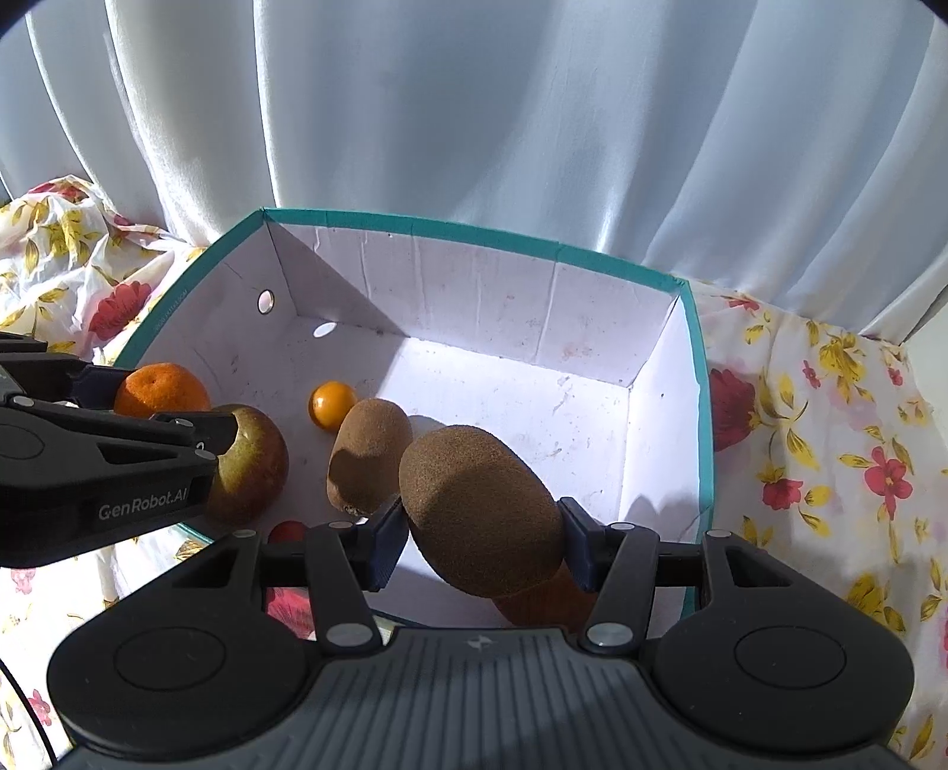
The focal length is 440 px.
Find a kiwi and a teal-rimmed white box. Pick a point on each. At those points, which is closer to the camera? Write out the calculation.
Kiwi: pixel (485, 522), depth ≈ 11.4 cm
Teal-rimmed white box: pixel (574, 354), depth ≈ 30.3 cm
Comparison: 11.4 < 30.3
Answer: kiwi
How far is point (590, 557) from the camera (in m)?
0.095
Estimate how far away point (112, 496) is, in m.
0.074
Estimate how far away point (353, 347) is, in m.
0.327
